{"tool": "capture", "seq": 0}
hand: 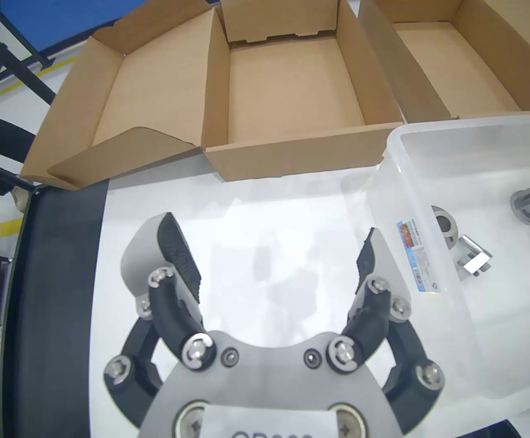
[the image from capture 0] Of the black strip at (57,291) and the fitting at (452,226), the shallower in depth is the fitting.
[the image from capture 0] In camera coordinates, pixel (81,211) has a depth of 29.7 cm.
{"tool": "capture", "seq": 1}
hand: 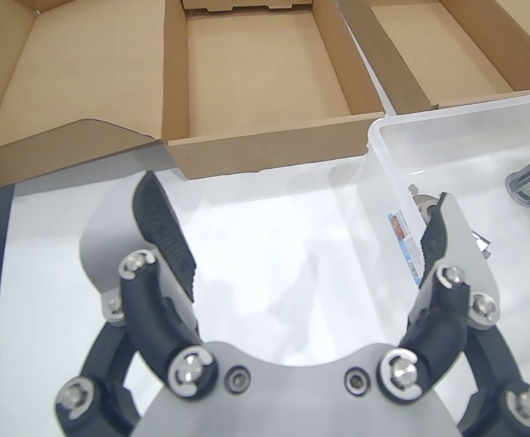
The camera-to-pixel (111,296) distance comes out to 9.2 cm.
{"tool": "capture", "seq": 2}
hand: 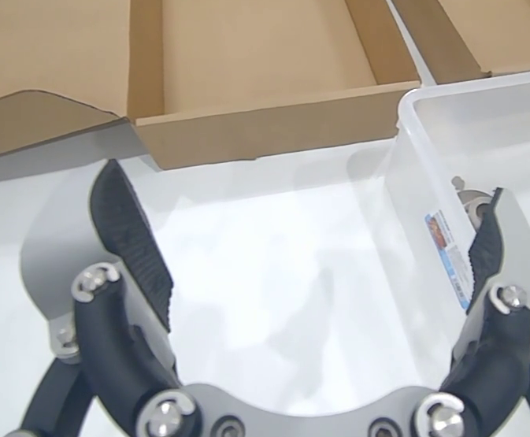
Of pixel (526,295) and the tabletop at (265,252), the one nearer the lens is pixel (526,295).
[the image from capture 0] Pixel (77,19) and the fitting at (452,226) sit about 231.2 cm from each other.
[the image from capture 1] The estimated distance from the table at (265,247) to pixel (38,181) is 26.6 cm.
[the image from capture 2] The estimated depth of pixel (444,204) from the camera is 21.2 cm.
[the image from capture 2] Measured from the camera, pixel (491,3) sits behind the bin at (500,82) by 14.9 cm.
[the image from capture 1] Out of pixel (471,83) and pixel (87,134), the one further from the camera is pixel (471,83).
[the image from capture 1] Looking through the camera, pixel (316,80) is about 36.7 cm away.
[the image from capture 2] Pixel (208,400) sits 7.1 cm from the camera.
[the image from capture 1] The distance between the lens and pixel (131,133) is 23.9 cm.
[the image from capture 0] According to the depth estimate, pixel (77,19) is 119.5 cm from the camera.
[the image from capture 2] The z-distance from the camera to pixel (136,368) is 7.9 cm.
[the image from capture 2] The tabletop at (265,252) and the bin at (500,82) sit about 21.0 cm from each other.
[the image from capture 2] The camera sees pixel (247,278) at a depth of 28.7 cm.
